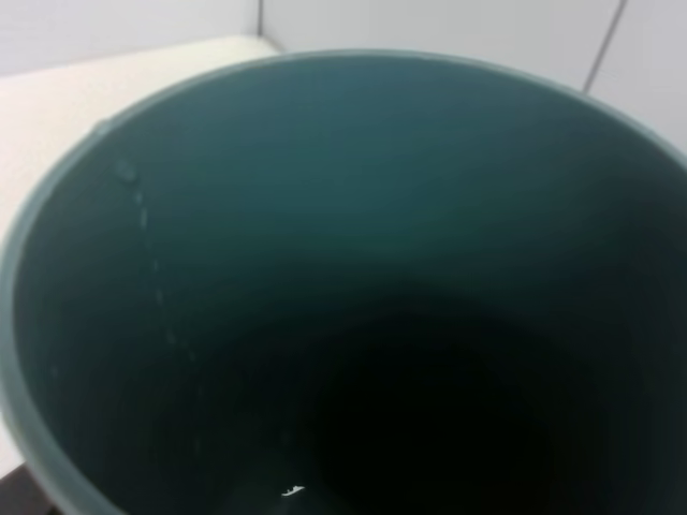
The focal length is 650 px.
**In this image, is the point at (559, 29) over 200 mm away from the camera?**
yep

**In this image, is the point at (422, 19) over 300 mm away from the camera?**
yep

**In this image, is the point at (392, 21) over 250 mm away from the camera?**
yep

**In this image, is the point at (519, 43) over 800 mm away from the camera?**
nope

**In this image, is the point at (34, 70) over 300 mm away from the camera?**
yep

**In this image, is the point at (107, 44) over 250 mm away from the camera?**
yep

